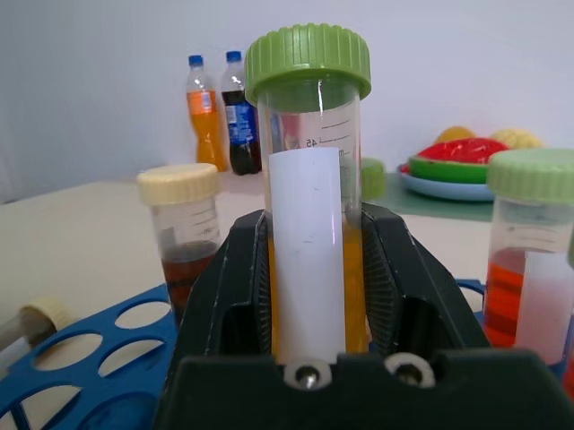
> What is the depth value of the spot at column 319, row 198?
3.2 in
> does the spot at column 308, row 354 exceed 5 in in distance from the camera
Nope
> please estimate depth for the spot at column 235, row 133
28.3 in
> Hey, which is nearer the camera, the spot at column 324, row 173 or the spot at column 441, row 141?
The spot at column 324, row 173
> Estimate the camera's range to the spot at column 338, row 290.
3.3 in
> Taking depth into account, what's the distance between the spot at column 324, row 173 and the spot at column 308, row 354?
1.7 in
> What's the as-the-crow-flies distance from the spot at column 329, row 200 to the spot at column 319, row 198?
0.1 in
